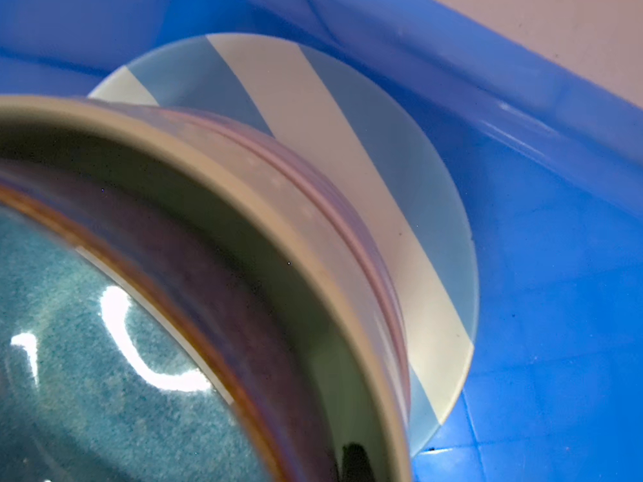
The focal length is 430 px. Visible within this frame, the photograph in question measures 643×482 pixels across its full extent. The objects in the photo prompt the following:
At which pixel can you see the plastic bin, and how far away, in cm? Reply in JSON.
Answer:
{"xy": [602, 373], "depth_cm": 21.1}

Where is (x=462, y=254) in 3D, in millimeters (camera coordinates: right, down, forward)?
(55, 5, 171)

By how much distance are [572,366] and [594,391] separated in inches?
0.64

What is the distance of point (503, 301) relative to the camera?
214mm

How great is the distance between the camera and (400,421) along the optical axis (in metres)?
0.086

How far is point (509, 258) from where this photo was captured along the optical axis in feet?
0.684

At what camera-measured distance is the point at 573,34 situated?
0.186m

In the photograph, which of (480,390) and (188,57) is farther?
(480,390)

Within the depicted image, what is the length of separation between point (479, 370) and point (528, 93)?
0.154 meters

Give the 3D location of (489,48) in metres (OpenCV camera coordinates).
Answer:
(0.043, -0.046, 0.108)

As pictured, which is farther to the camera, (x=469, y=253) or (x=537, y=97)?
(x=469, y=253)

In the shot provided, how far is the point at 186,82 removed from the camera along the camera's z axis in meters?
0.175

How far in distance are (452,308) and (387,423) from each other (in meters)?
0.100

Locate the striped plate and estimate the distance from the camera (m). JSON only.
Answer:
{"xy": [334, 160], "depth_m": 0.174}

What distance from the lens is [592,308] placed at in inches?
8.09

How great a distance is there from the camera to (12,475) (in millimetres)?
129

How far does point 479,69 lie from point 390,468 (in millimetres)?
90

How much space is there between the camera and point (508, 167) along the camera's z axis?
0.653 feet
